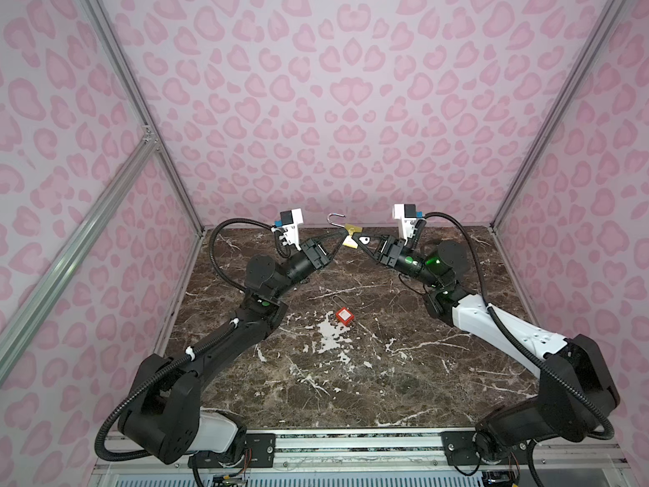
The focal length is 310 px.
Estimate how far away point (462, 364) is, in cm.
88.5
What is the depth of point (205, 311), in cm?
99.6
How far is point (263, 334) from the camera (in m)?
0.601
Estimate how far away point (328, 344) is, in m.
0.926
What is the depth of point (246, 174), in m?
1.081
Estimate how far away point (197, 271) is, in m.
1.105
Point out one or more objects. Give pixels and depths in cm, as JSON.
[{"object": "red safety padlock", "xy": [344, 315], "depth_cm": 96.0}]
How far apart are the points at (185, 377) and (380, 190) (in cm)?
89.7
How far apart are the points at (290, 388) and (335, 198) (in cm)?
66.1
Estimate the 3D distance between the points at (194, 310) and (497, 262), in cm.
105.0
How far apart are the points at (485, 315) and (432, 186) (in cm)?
68.7
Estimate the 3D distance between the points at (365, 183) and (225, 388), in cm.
78.9
